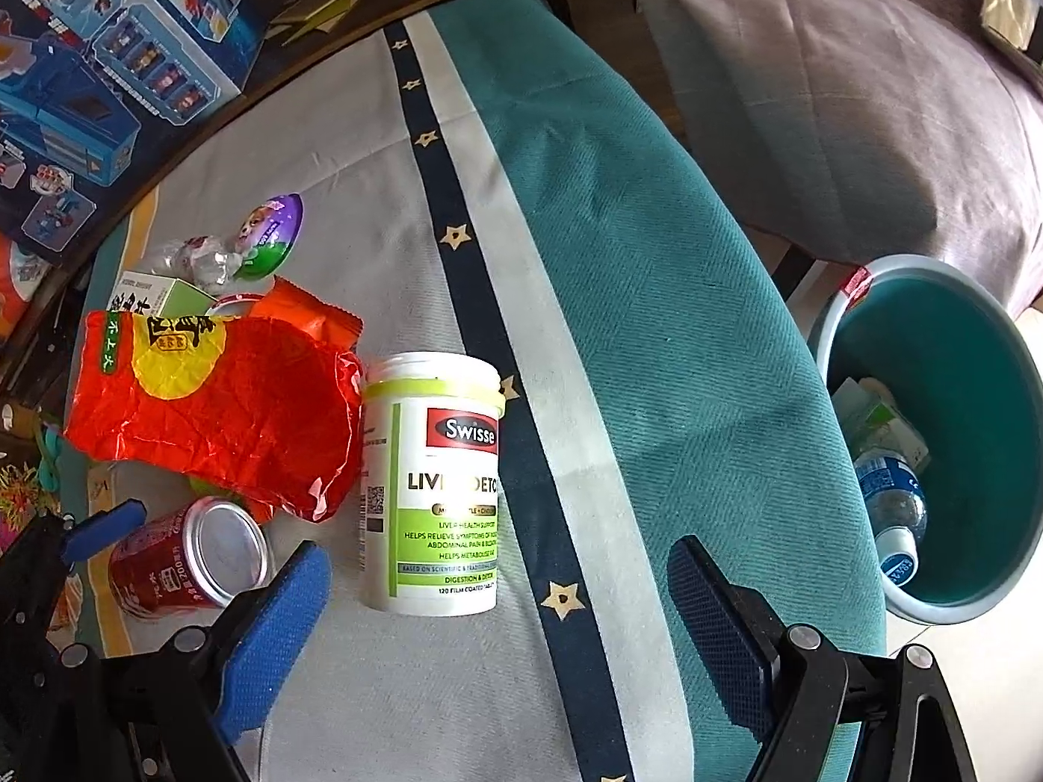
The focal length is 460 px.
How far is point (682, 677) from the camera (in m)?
0.15
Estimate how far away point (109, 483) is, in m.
0.27
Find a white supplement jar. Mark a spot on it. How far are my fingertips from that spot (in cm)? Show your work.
Where the fingertips would meet: pixel (503, 548), depth ≈ 12.9 cm
White supplement jar: pixel (432, 407), depth ≈ 15.0 cm
Forward = object depth - fingertip depth = 15.0 - 12.9 = 2.1 cm
Right of the fingertips ≈ -2.3 cm
Down from the fingertips ≈ -4.1 cm
Straight-line distance = √(forward² + right² + down²) = √(2.1² + (-2.3)² + (-4.1)²) = 5.1 cm
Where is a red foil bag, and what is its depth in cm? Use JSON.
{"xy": [250, 407], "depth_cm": 17.6}
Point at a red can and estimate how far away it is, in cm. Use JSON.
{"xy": [192, 559], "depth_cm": 16.1}
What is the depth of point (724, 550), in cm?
15.6
